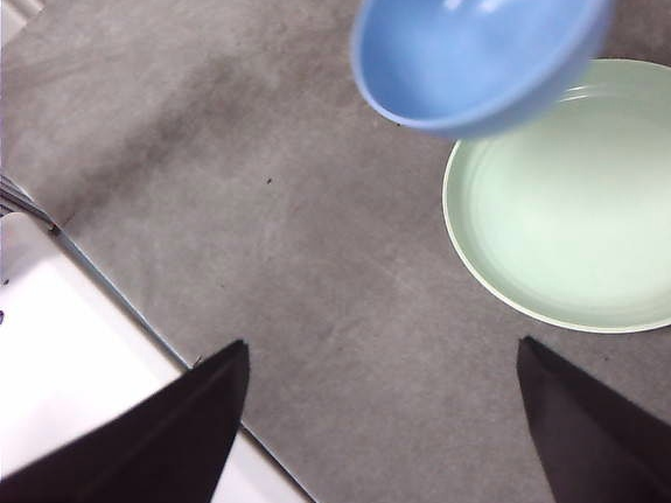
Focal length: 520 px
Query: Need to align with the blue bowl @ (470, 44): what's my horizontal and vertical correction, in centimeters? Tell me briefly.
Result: About 5.2 centimetres right and 6.1 centimetres up.
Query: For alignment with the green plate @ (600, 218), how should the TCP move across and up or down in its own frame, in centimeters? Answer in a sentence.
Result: Move 14.5 centimetres right and 4.9 centimetres down.
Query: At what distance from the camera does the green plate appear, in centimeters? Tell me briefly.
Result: 35.2 centimetres.
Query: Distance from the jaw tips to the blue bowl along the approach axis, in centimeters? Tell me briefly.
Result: 23.1 centimetres from the fingertips.
